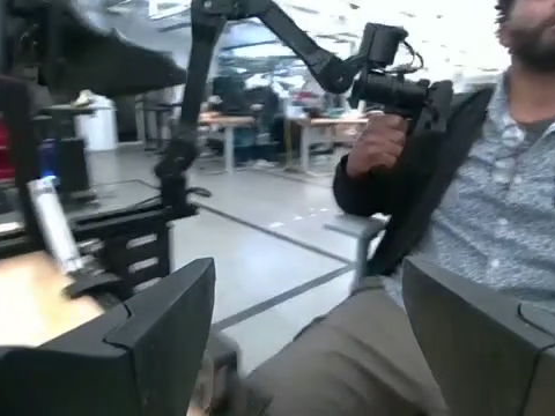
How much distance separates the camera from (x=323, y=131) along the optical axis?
5424mm

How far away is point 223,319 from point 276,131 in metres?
3.879

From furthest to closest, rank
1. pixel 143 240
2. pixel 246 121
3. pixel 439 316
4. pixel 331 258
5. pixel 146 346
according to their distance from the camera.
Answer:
1. pixel 246 121
2. pixel 331 258
3. pixel 143 240
4. pixel 439 316
5. pixel 146 346

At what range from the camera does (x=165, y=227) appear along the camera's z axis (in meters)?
0.722

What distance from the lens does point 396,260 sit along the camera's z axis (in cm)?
70.5

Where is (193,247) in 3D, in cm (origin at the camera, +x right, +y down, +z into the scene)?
(-60.1, 28.6, 267.8)

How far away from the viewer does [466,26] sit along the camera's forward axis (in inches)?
165.93

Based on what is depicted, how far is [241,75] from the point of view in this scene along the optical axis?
17.087 feet

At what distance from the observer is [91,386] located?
0.048 metres

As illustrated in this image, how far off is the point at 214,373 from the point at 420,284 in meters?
0.205

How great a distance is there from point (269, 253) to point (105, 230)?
2038 millimetres

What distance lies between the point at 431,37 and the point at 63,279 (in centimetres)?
479.0

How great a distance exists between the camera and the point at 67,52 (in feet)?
0.794

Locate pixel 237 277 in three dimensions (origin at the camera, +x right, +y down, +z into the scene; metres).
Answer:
(-0.244, 0.426, 2.277)

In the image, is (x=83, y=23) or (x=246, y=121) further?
(x=246, y=121)

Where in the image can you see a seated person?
[505, 198]

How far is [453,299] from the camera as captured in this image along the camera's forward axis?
8.0 cm

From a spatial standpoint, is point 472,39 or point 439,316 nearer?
point 439,316
